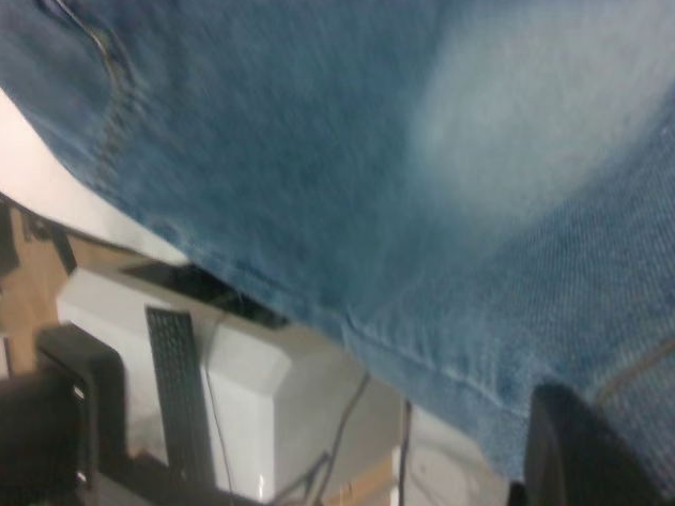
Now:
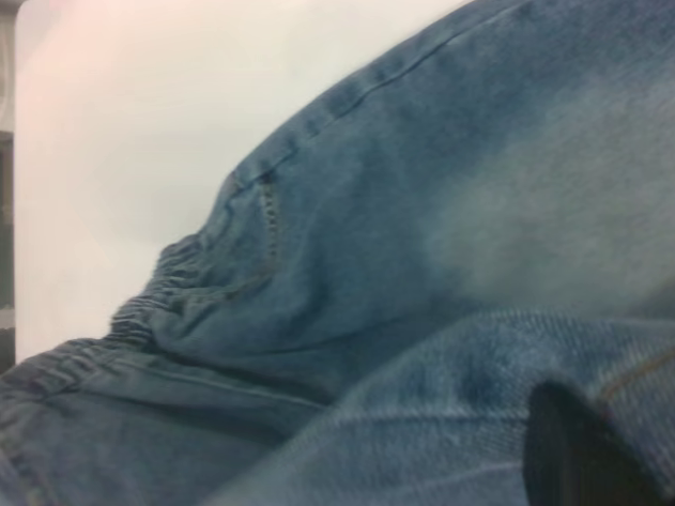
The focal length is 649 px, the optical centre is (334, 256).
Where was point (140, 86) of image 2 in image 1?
out of view
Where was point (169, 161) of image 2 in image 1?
out of view
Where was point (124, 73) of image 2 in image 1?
out of view
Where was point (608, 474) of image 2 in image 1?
on the gripper
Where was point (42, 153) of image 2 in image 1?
out of view
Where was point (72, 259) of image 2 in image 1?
out of view
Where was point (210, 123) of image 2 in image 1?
out of view
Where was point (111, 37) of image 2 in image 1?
out of view
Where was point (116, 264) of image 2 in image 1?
out of view
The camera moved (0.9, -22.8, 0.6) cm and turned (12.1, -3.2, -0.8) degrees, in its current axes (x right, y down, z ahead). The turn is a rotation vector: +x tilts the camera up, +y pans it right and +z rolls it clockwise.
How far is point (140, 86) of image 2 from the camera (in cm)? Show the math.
Match in image 1: out of view, so can't triangulate
Depth by eye ≈ 55.9 cm
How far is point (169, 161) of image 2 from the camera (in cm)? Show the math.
Match in image 1: out of view, so can't triangulate
Depth by eye ≈ 53.0 cm
